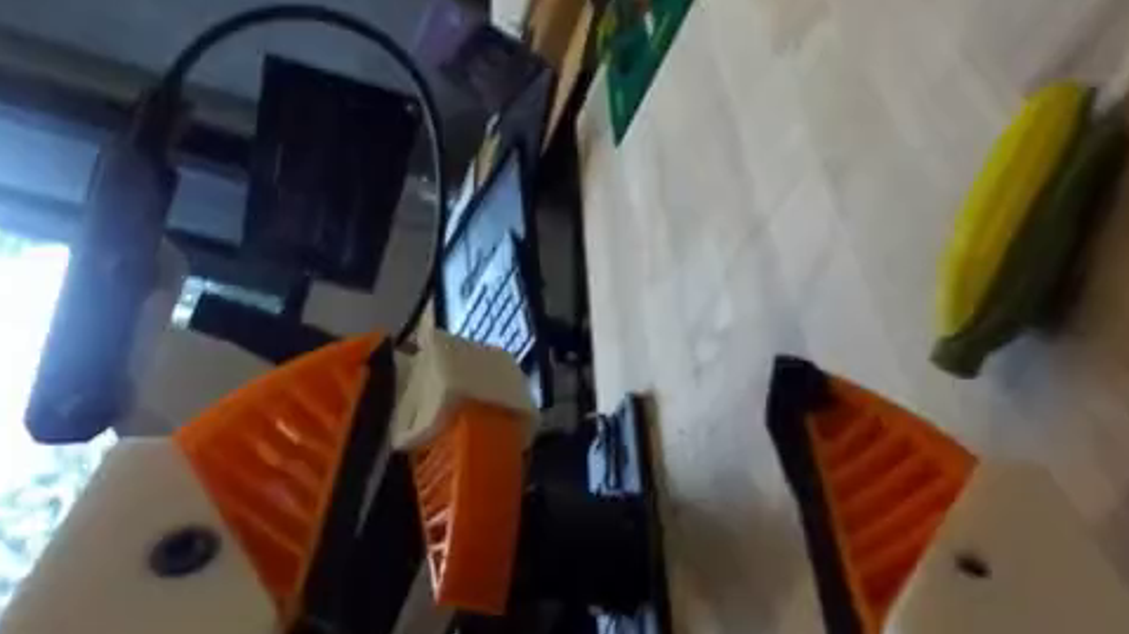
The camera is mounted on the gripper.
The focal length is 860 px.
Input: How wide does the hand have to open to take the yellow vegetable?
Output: Around 0.7 inches, I'd say.
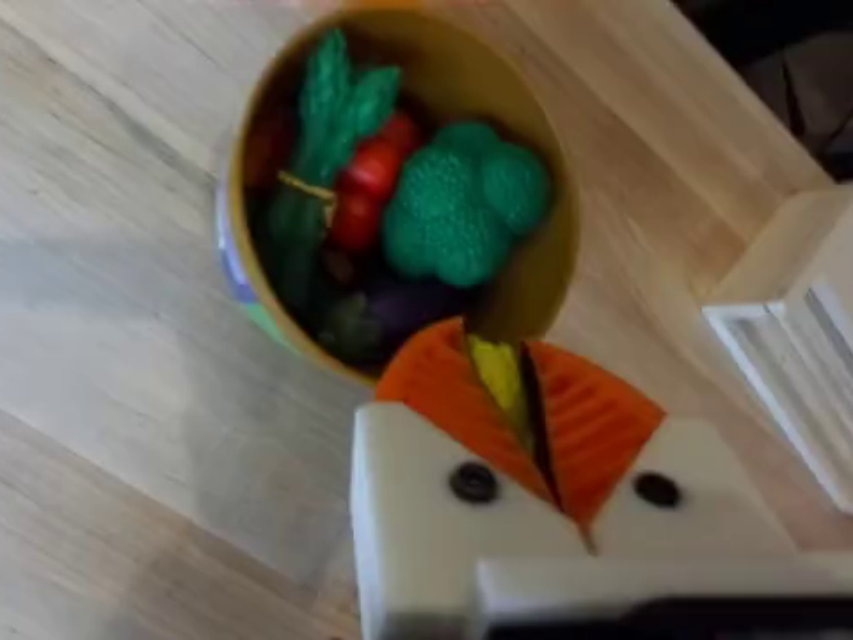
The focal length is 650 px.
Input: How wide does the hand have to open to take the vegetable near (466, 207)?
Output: Around 2.6 inches, I'd say.
